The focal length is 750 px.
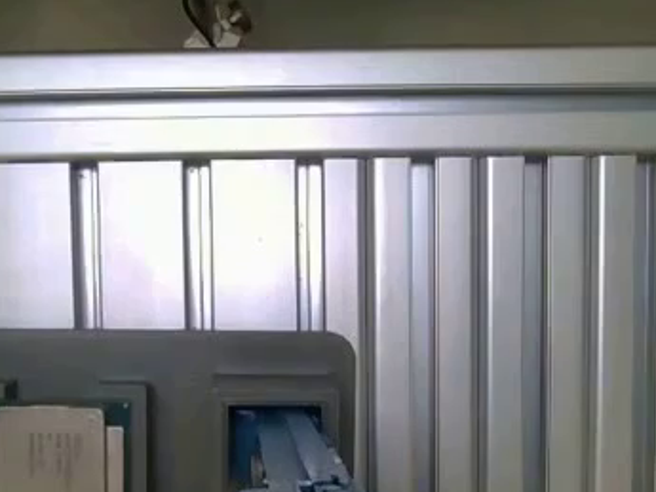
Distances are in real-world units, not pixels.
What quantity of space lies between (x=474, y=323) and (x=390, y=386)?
3.7 centimetres

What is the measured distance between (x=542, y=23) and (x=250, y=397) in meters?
1.042

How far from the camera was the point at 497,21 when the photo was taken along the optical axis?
3.724 ft

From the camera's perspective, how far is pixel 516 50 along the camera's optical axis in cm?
27.5

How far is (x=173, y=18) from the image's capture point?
1.097 metres

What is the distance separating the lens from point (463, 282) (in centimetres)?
27.0

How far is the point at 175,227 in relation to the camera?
0.261m

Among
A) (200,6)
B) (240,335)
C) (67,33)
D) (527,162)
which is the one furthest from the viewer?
(67,33)

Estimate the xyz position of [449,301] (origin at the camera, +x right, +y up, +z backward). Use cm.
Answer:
(4.3, -2.0, -26.9)

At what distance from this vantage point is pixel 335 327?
264 mm

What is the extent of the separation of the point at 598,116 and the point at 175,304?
6.40 inches

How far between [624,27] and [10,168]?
1.080 m

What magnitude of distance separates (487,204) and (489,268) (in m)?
0.023

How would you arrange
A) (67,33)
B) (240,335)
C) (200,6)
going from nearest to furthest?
(240,335), (200,6), (67,33)

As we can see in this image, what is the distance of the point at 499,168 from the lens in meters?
0.274

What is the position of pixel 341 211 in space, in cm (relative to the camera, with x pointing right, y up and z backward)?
(0.4, 1.2, -26.8)

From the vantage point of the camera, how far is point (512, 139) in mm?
274

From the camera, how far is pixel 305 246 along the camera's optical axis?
0.873 ft

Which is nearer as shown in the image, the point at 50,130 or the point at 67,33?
the point at 50,130

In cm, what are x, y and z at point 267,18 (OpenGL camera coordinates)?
(-8.9, 32.3, -110.7)

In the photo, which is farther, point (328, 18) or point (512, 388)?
point (328, 18)

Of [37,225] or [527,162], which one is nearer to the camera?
[37,225]

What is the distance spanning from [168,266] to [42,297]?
0.045m
